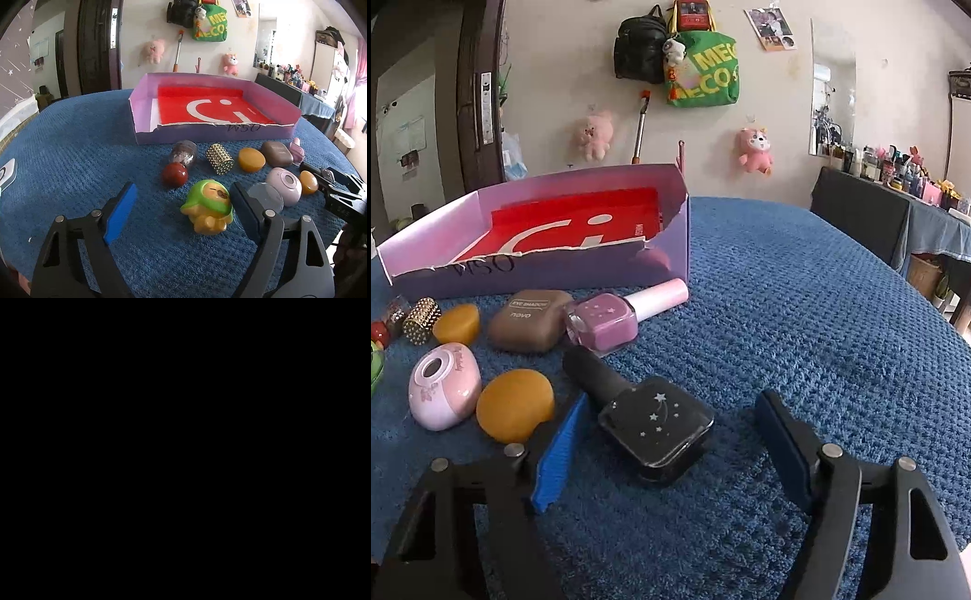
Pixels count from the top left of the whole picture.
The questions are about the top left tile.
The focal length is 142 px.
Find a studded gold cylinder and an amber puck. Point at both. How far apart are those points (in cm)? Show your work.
Studded gold cylinder: at (219, 159), depth ≈ 15.1 cm
Amber puck: at (251, 159), depth ≈ 16.0 cm
Difference in the image plane ≈ 4.4 cm
Depth difference = 16.0 - 15.1 = 0.9 cm
Total distance = √(difference in the image plane² + depth difference²) = √(4.4² + 0.9²) = 4.5 cm
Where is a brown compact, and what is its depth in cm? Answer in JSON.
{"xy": [276, 154], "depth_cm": 17.0}
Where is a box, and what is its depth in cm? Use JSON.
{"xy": [229, 135], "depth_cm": 20.0}
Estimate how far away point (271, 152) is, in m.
0.174
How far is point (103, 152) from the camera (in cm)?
17.8
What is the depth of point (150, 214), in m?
0.117
